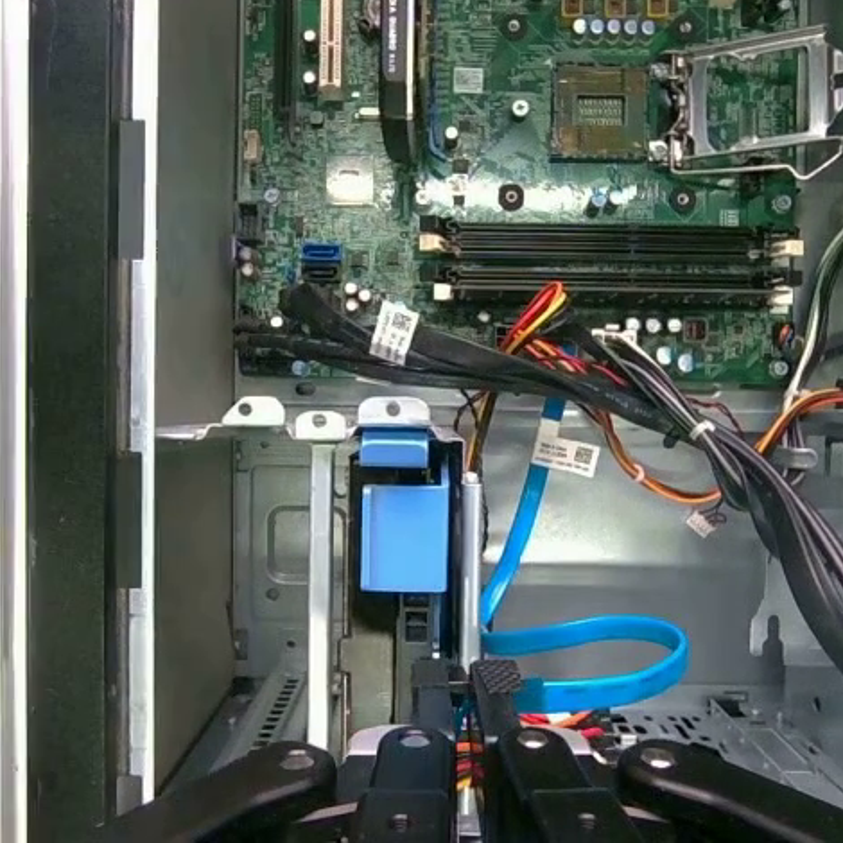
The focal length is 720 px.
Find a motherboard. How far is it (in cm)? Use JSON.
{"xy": [458, 144], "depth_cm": 31.1}
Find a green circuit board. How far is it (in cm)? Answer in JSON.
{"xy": [510, 54], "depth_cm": 31.0}
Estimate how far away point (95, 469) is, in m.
0.158
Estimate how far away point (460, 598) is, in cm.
18.4
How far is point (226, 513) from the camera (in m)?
0.314
